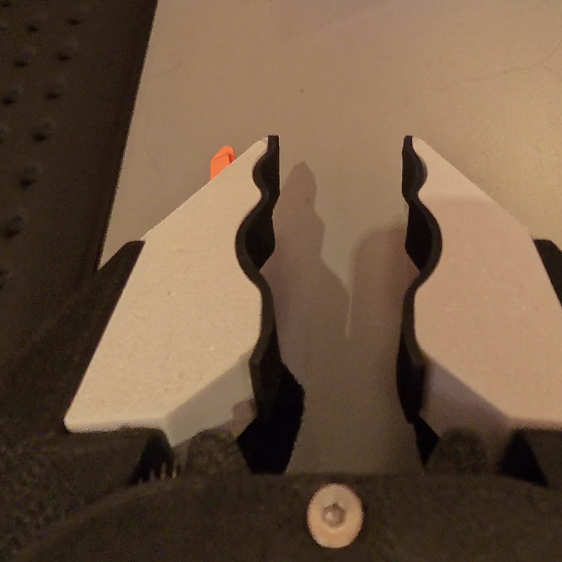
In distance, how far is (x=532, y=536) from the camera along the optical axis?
0.051m

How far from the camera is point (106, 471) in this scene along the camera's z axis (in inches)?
2.58

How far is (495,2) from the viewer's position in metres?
0.172

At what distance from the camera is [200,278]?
8.7cm

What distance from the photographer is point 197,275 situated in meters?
0.088

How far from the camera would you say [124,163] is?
21.9 cm

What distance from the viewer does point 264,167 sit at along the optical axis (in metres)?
0.116

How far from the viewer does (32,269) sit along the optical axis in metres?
0.195

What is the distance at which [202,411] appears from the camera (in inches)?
2.82
